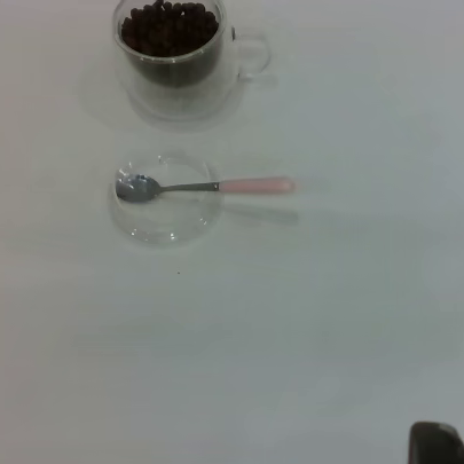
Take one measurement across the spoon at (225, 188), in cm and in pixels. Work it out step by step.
Actual size ≈ 14.0 cm
Opposite edges: (116, 188), (292, 188)
Size in pixels = 292 − 116 = 176 px
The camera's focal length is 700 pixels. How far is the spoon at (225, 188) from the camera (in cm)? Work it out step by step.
Depth = focal length × actual size ÷ size in pixels = 700 × 14.0 ÷ 176 = 55.7 cm
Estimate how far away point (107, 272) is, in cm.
52.5
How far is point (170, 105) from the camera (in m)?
0.584
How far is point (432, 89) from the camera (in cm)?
60.6
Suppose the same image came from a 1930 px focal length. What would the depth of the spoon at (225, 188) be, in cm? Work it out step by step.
Depth = focal length × actual size ÷ size in pixels = 1930 × 14.0 ÷ 176 = 153.5 cm
